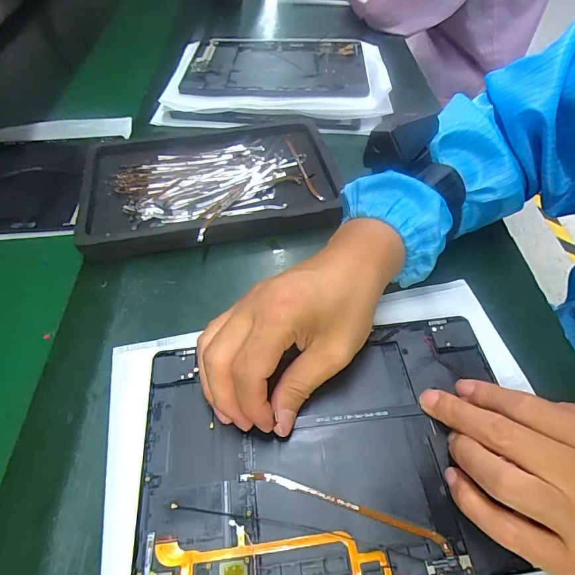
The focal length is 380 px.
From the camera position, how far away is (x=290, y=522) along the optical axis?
21.6cm

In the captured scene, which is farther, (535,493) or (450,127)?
(450,127)

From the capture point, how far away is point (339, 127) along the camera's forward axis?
0.454 m

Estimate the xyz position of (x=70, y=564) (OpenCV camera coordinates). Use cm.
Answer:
(-11.8, 15.1, 20.7)

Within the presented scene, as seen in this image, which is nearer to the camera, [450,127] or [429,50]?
[450,127]

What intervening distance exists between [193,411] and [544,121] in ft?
1.076

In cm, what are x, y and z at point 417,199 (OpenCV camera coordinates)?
(9.3, -6.3, 27.2)

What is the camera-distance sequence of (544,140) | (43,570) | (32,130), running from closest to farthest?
(43,570) < (544,140) < (32,130)

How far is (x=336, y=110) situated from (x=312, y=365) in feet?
1.130

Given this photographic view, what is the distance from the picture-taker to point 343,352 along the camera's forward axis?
237 millimetres

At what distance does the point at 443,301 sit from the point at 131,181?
0.311 m

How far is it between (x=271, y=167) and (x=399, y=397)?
0.247 m

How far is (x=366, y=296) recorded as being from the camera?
0.244 metres

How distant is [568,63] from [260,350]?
0.299 meters

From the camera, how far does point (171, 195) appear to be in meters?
0.358

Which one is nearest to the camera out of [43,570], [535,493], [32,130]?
[535,493]

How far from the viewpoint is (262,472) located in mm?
231

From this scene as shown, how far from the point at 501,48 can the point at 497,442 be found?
0.847 meters

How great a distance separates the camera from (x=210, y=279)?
0.325 metres

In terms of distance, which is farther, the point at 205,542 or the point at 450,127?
the point at 450,127

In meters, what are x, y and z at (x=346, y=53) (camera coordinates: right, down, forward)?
(0.083, -0.332, 0.539)

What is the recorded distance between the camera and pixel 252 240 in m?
0.346

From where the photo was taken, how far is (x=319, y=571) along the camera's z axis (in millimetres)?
202
